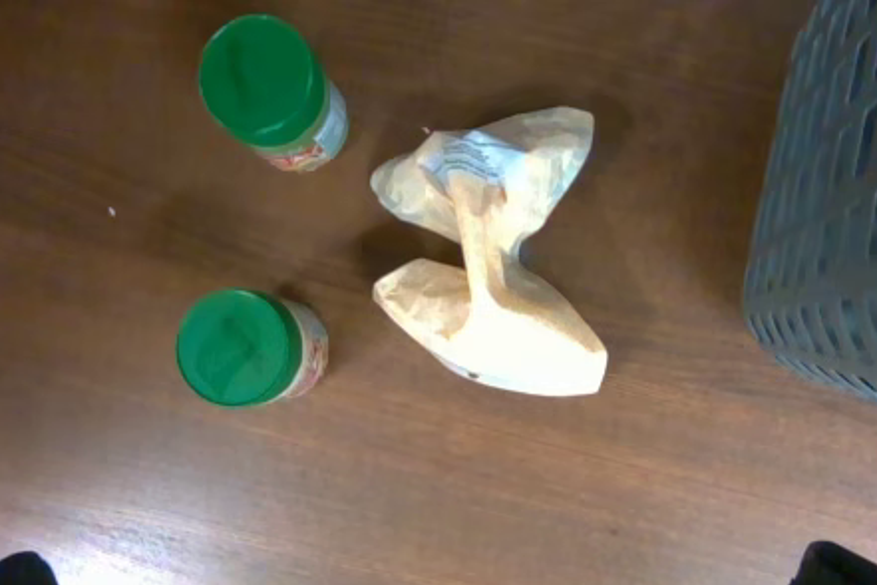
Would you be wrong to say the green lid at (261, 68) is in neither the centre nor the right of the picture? No
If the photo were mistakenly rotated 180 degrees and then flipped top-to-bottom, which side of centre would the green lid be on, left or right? Right
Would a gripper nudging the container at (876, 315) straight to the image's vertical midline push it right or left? Left
